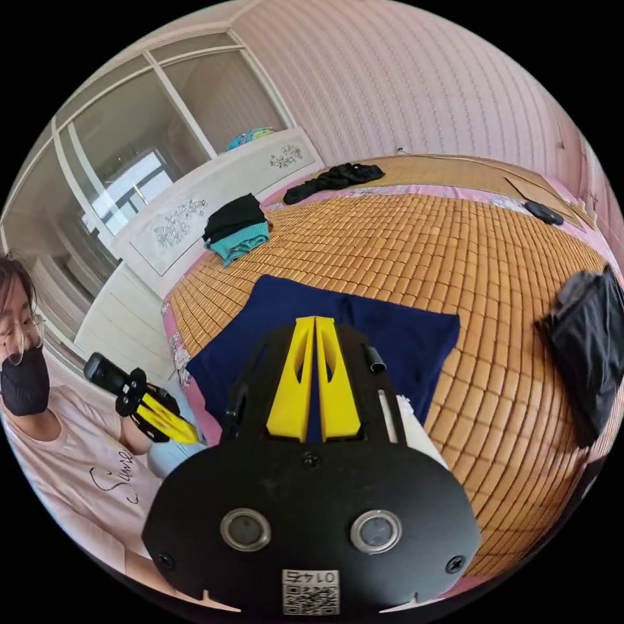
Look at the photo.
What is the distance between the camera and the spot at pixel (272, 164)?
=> 120.9cm
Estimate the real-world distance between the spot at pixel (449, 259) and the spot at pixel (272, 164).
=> 160.5cm
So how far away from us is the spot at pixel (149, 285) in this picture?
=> 89.6cm
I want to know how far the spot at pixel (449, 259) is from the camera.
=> 29.6cm
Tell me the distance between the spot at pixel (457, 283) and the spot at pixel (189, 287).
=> 104.6cm
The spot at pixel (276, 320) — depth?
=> 36.1cm
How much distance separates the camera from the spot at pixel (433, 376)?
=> 19.4cm
